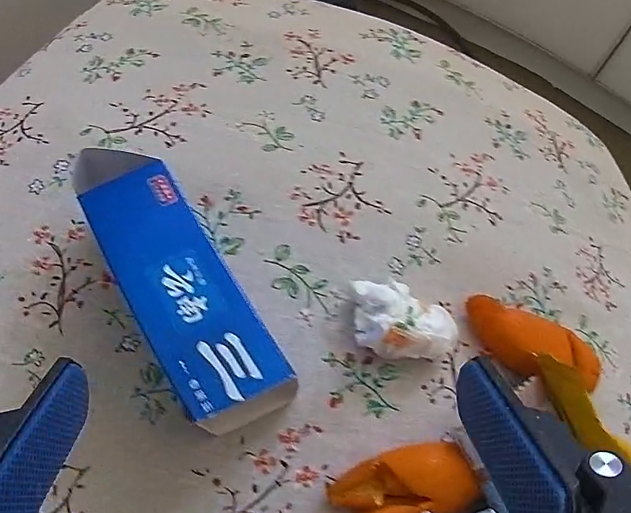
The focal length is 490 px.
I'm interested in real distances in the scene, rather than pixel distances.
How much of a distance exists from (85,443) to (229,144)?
179 millimetres

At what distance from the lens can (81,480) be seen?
0.174m

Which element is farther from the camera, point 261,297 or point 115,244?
point 261,297

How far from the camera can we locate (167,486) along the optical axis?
0.184m

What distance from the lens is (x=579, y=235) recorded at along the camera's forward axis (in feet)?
1.051

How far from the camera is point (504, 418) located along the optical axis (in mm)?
90

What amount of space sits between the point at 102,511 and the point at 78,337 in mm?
80

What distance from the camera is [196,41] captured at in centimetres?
31.4

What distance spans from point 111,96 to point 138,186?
5.05 inches

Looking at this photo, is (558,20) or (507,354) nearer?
(507,354)

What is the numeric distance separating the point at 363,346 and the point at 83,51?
0.266 m

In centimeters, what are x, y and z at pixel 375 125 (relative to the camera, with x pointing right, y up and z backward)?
(3.9, 8.4, -30.5)

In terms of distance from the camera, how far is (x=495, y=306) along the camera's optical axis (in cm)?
25.1

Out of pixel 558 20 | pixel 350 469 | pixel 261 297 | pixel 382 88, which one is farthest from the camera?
pixel 558 20

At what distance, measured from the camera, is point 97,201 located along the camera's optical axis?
0.586 ft

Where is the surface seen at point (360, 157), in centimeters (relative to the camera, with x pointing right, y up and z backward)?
(2.7, 5.9, -28.8)

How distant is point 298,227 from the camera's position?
259mm

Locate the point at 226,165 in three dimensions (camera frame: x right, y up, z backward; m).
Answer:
(-0.049, 0.051, -0.265)

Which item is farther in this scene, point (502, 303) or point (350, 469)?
point (502, 303)

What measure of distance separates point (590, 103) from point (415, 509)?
1003 millimetres

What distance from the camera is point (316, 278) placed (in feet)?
0.820

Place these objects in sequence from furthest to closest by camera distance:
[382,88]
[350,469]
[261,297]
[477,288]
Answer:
[382,88]
[477,288]
[261,297]
[350,469]

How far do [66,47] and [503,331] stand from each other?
0.335 m
